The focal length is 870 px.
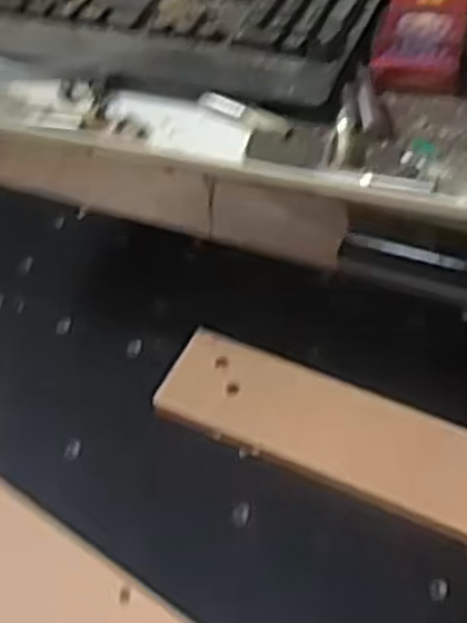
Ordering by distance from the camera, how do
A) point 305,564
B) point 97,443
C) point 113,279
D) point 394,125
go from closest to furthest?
point 394,125, point 305,564, point 97,443, point 113,279

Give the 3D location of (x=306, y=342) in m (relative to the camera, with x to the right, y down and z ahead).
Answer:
(0.060, 0.023, 0.724)

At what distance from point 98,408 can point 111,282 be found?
0.12m

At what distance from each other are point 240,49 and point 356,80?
0.264 feet

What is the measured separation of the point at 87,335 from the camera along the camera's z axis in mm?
755

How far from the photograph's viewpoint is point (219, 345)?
0.71 meters

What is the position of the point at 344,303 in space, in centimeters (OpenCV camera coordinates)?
(9.4, -0.8, 74.1)

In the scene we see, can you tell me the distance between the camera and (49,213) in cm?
84.3

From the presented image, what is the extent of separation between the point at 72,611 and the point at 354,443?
0.708 ft

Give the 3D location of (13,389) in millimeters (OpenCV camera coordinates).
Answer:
(-177, 60, 732)

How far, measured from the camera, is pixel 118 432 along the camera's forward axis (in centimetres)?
69.6

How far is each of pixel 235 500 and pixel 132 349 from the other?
0.525 ft

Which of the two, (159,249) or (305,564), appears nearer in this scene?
(305,564)

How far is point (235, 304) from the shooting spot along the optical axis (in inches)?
29.62

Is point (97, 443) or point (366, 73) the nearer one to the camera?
point (366, 73)

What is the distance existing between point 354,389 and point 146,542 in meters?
0.18

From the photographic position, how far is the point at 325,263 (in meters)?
0.76

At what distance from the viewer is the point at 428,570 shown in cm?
60.4

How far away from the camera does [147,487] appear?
66.6cm

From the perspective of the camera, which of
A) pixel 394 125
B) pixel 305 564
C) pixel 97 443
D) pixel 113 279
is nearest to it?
pixel 394 125

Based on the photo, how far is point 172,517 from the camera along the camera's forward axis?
2.130 ft

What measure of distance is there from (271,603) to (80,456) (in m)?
0.18

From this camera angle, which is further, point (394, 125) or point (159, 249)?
point (159, 249)
